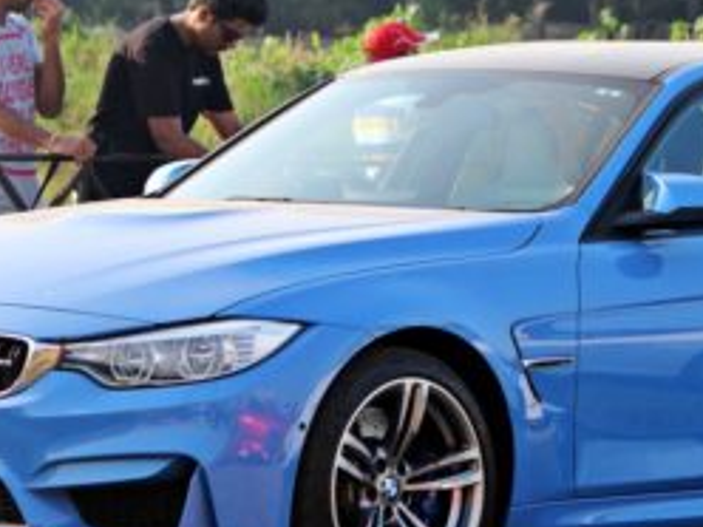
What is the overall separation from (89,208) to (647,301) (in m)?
1.59

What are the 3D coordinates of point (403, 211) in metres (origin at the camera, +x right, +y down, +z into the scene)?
(0.14, -0.14, 9.73)

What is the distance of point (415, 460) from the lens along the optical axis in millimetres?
9274

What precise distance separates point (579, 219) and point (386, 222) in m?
0.50

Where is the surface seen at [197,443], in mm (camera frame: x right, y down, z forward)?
(-366, 427, 8867)

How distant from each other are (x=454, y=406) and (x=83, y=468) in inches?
37.1

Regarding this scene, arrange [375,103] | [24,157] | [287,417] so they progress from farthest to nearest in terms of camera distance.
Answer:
1. [24,157]
2. [375,103]
3. [287,417]

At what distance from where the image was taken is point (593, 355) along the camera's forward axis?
31.1ft

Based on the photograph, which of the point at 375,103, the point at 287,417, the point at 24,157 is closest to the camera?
the point at 287,417

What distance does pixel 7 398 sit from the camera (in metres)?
9.03

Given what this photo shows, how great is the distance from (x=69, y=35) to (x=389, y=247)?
36.9 metres

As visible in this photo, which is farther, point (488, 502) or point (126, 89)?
point (126, 89)

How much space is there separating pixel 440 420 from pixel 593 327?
515mm

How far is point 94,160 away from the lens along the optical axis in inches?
502

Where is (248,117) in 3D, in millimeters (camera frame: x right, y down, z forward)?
(-1151, -1626, 41580)

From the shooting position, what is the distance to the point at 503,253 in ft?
30.8

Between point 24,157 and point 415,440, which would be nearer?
point 415,440

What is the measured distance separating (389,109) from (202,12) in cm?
255

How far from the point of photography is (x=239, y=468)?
889 centimetres

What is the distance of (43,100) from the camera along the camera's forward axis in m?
13.4

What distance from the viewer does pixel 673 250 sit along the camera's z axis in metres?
9.72

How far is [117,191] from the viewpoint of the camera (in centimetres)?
1295

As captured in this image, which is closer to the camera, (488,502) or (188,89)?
(488,502)
